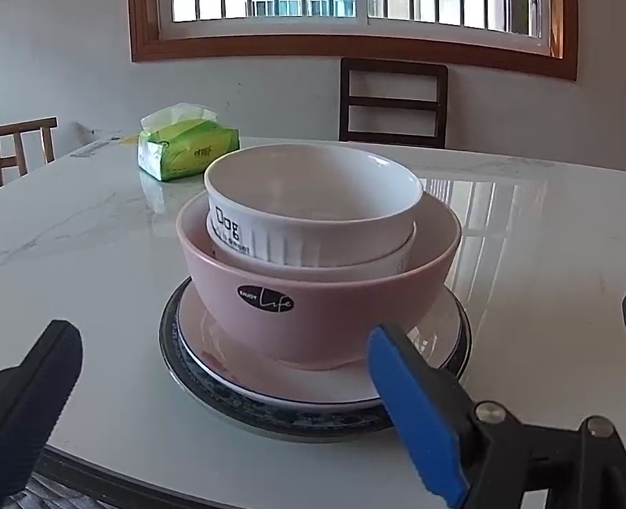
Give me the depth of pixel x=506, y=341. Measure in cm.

30.2 centimeters

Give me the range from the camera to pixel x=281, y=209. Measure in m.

0.243 meters

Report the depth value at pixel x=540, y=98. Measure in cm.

122.6 centimeters

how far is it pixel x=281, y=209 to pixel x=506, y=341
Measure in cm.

20.3 centimeters

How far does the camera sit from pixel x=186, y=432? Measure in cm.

22.1 centimeters

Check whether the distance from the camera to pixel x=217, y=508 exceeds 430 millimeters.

no

